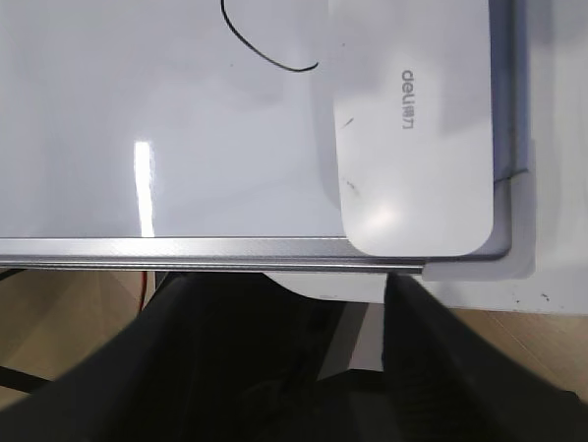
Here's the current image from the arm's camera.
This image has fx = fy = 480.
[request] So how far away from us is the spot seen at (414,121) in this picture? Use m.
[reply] 0.190
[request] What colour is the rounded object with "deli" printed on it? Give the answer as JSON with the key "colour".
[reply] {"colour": "white"}
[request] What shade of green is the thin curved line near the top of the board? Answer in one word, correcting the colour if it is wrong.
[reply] Black
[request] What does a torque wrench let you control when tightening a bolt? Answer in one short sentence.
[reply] It lets you control how much turning force is applied to the bolt.
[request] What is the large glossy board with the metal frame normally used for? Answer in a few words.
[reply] Writing and drawing with markers
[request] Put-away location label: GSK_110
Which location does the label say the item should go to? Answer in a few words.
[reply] Location GSK_110
